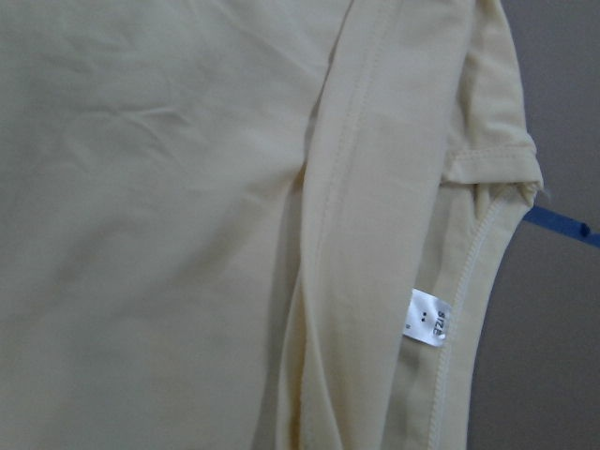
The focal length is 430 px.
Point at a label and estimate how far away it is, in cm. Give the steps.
Location: (427, 318)
Endpoints: (422, 341), (433, 296)
Size in the image = √((433 − 422)² + (341 − 296)²) = 46 px
Actual size ≈ 2.0 cm
Distance from the camera = focal length × actual size ÷ size in the image = 430 × 2.0 ÷ 46 = 18.7 cm
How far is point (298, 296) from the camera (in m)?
0.181
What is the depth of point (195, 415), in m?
0.167
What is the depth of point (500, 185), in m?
0.215
